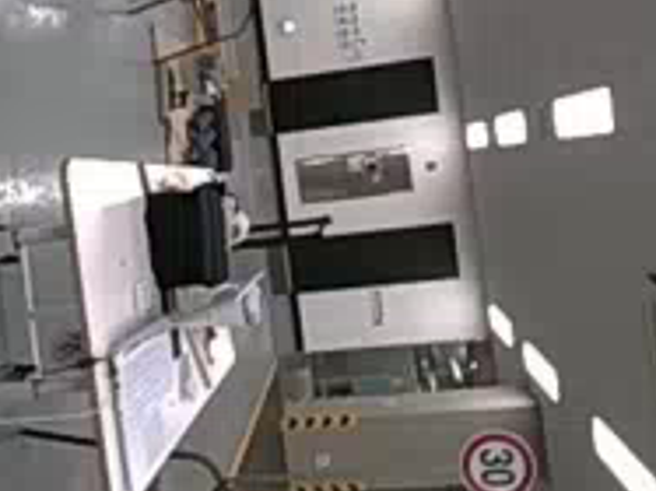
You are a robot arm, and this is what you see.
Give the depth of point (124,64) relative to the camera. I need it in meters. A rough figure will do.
3.92 m.
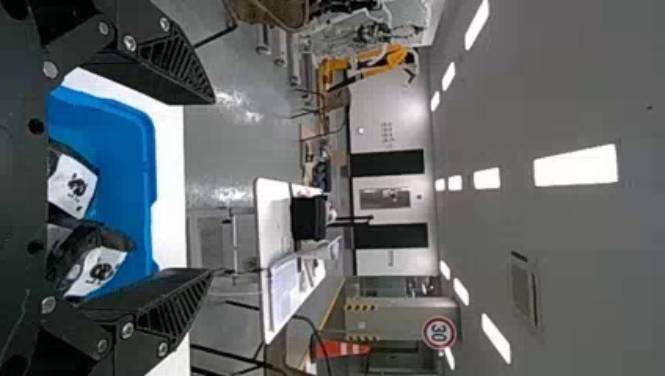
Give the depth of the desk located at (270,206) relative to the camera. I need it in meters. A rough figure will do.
1.33 m.
